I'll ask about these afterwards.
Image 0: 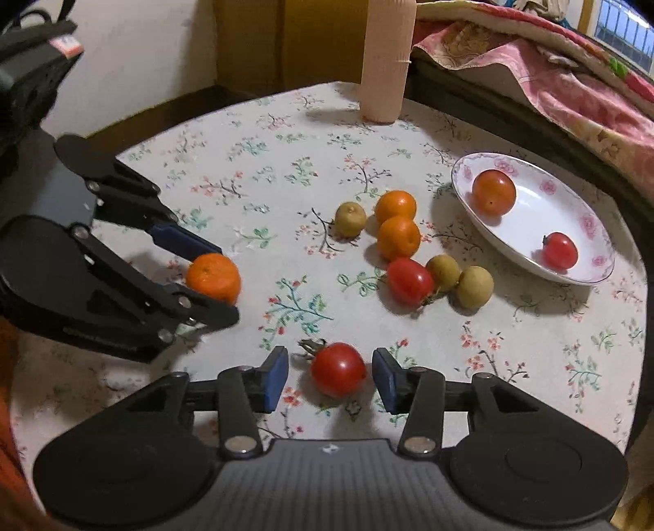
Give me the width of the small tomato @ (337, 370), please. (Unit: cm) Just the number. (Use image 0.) 2.5
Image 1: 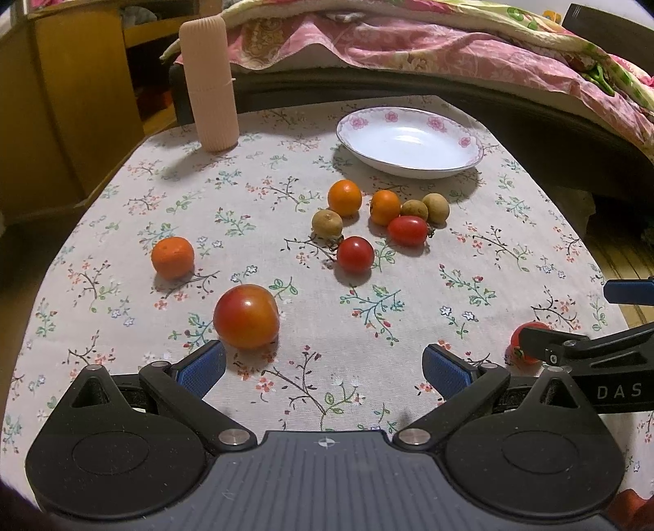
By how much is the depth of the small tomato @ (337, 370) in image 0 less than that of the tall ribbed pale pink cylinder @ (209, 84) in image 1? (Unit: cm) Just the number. 16.7
